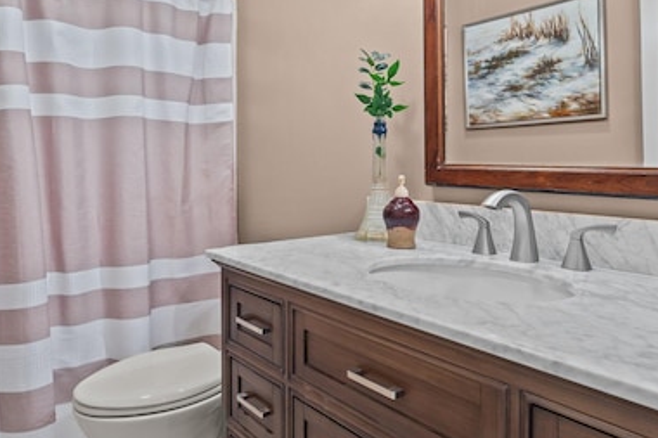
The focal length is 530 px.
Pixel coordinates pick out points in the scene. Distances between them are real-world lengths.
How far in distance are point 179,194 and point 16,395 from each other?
903mm

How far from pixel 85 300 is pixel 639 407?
1.89 metres

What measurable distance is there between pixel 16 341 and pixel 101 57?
107 cm

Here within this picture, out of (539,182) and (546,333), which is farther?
(539,182)

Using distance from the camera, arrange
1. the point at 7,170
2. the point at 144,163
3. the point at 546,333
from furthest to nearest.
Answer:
the point at 144,163
the point at 7,170
the point at 546,333

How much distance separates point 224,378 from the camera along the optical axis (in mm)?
1375

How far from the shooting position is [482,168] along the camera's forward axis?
137 centimetres

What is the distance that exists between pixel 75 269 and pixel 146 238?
28cm

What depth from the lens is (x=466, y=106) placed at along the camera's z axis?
1.41 meters

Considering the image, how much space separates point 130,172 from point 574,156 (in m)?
1.58

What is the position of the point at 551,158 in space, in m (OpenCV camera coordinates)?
(0.52, -0.14, 1.24)

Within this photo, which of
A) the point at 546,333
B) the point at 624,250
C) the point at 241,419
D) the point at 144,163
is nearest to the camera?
the point at 546,333

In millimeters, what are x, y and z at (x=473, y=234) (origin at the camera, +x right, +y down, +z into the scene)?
(372, 36, 1393)

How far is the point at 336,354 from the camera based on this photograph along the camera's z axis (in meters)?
1.01

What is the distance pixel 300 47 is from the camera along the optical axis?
1966mm

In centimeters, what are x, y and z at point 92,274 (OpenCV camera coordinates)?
(-90, 21, 201)

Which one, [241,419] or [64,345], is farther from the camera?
[64,345]

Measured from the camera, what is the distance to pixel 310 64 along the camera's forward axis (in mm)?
1920

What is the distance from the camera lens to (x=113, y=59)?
2.00 metres

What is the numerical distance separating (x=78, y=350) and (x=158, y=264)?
0.42m

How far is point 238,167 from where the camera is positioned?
238cm

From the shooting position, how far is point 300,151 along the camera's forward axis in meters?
2.00
